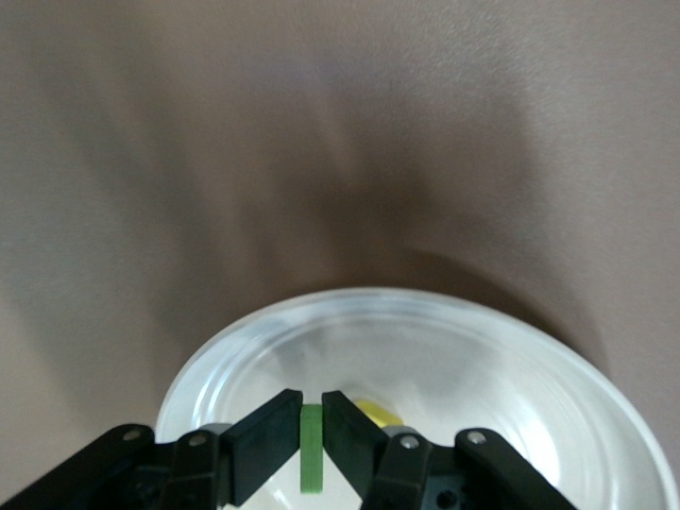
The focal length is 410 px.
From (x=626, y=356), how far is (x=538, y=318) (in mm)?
35

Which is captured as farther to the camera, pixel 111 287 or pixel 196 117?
pixel 111 287

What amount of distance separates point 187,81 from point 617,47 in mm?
139

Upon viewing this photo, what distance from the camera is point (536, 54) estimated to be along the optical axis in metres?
0.125

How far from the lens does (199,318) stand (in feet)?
0.580

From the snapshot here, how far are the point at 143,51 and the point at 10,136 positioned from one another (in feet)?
0.237

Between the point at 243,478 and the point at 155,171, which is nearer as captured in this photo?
the point at 243,478

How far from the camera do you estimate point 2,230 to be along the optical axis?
7.16 inches

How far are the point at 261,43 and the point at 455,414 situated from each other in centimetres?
15.5

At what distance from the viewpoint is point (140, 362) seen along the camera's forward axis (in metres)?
0.191

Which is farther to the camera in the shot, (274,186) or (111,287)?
(111,287)

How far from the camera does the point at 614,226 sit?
136mm

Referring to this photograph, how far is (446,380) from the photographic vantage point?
15.8 cm

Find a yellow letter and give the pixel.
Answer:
[375, 409]

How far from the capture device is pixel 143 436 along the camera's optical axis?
0.352 feet

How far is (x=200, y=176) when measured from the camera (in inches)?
6.17

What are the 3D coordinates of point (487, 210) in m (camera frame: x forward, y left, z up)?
(0.141, -0.050, 0.016)

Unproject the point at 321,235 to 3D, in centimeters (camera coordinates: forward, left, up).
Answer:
(15.4, 0.8, 0.8)
